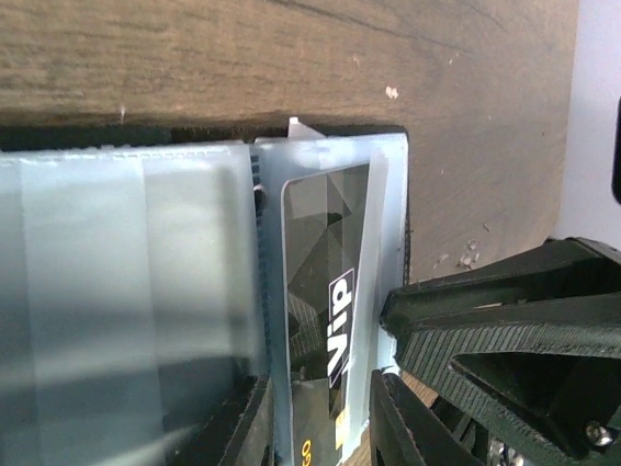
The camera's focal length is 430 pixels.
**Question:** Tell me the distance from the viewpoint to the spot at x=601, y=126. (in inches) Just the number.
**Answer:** 21.2

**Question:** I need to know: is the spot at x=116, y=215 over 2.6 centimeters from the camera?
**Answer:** Yes

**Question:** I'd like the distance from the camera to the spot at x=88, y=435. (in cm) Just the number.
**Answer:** 6.2

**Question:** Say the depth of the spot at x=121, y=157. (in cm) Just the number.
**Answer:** 6.4

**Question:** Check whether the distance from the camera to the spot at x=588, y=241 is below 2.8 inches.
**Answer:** No

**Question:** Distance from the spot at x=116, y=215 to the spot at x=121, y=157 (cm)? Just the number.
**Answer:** 0.9

